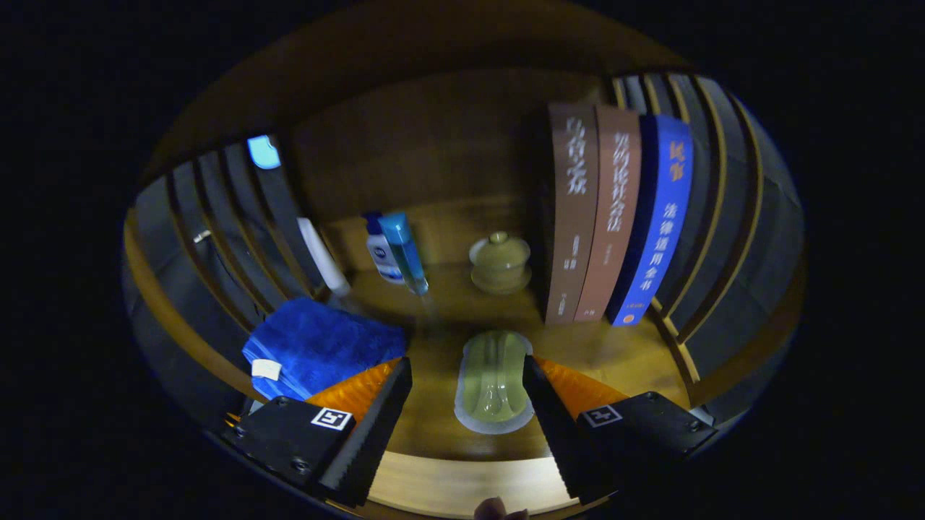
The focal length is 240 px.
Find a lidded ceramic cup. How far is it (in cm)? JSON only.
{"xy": [500, 263], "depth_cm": 29.3}
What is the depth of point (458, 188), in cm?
31.9
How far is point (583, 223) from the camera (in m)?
0.176
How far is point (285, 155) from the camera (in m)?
0.262
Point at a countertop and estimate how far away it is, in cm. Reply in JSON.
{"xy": [621, 361], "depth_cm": 20.3}
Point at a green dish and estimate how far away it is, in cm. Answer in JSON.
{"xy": [493, 381], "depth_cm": 16.6}
